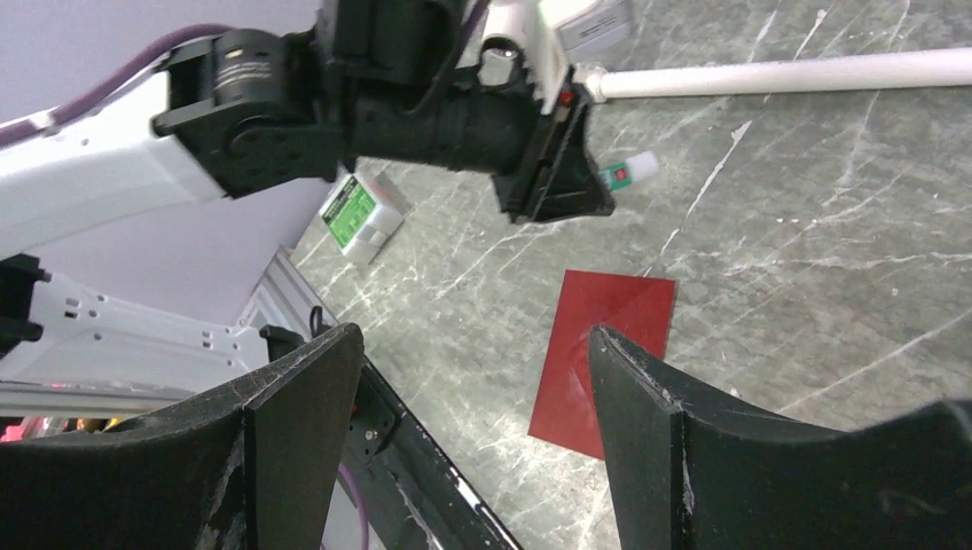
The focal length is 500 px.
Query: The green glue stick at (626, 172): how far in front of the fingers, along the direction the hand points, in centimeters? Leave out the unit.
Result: 22.3
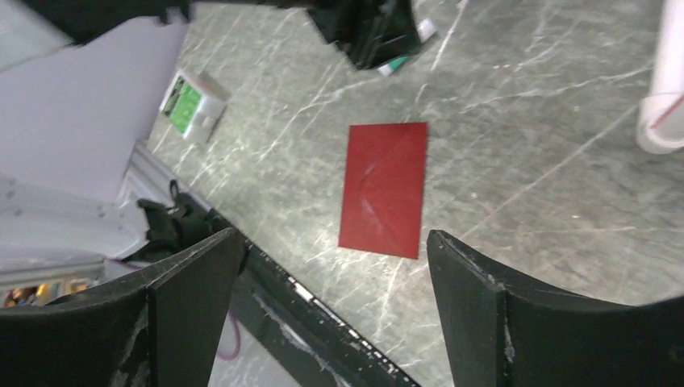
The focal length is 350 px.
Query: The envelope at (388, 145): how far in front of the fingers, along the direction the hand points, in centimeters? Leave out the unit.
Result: 25.1
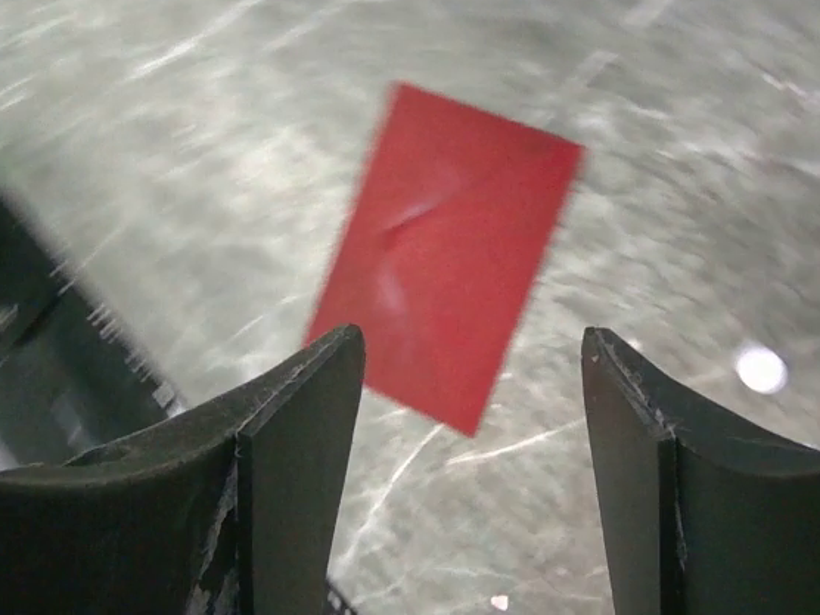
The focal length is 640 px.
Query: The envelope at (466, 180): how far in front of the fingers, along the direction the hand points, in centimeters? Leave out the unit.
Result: 16.8
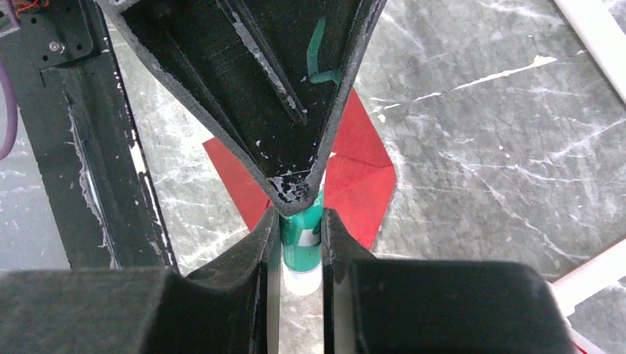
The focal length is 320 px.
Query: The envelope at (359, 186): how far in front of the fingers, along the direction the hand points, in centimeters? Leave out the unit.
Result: 12.2
